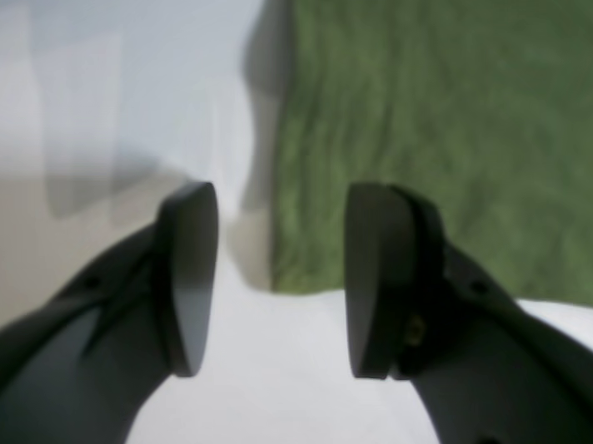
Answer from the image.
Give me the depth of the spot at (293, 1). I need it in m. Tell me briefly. The depth is 0.161 m.
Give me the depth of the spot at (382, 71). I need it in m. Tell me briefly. The depth is 0.165 m.
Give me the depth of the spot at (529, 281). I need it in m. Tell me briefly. The depth is 0.172 m.
